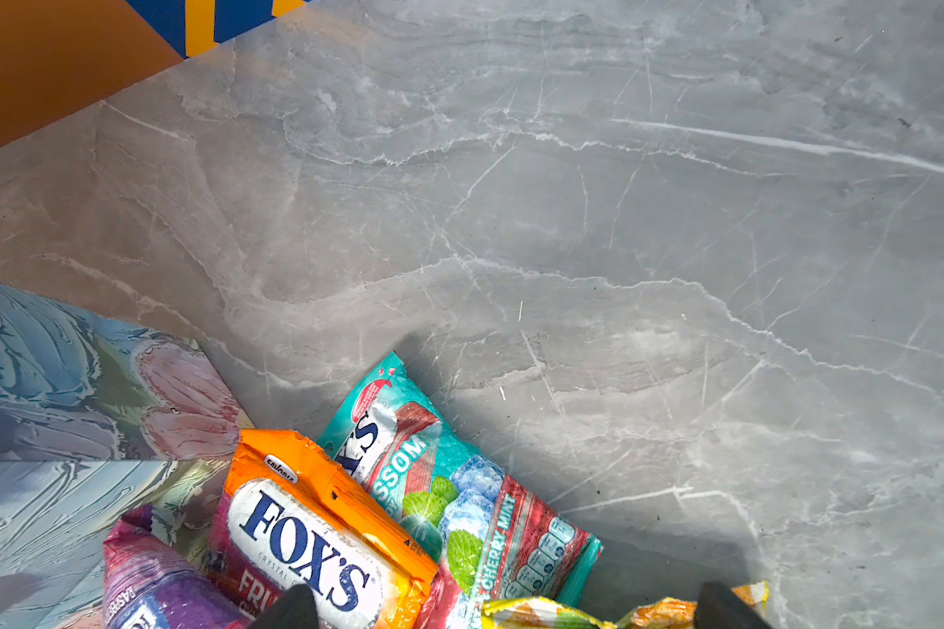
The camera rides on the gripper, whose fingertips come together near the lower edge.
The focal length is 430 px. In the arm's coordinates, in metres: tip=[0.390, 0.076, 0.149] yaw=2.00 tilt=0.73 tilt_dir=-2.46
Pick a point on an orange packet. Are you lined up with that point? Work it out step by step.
Orange packet: pixel (302, 527)
Where the gripper would land if it went straight down: (558, 539)
Error right in the image ~ -0.123 m
Error up in the image ~ 0.002 m
Image right, in the arm's axes = (cos(yaw), sin(yaw)) = (cos(2.00), sin(2.00)) = (-0.416, 0.909)
Image up, in the arm's axes = (-sin(yaw), cos(yaw)) = (-0.909, -0.416)
Move = error right * image right + error up * image up = -0.123 * (-0.416, 0.909) + 0.002 * (-0.909, -0.416) = (0.049, -0.113) m
New position = tip + move = (0.390, 0.076) + (0.049, -0.113) = (0.439, -0.037) m
Length of the move = sqrt(0.049**2 + (-0.113)**2) = 0.123 m
Lined up (within 0.02 m)? 0.123 >= 0.02, so no
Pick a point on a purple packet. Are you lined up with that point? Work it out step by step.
Purple packet: pixel (171, 620)
Where the gripper would land if it went straight down: (558, 539)
Error right in the image ~ -0.162 m
Error up in the image ~ -0.032 m
Image right, in the arm's axes = (cos(yaw), sin(yaw)) = (cos(2.00), sin(2.00)) = (-0.416, 0.909)
Image up, in the arm's axes = (-sin(yaw), cos(yaw)) = (-0.909, -0.416)
Move = error right * image right + error up * image up = -0.162 * (-0.416, 0.909) + (-0.032) * (-0.909, -0.416) = (0.096, -0.134) m
New position = tip + move = (0.390, 0.076) + (0.096, -0.134) = (0.486, -0.058) m
Length of the move = sqrt(0.096**2 + (-0.134)**2) = 0.165 m
Lined up (within 0.02 m)? 0.165 >= 0.02, so no
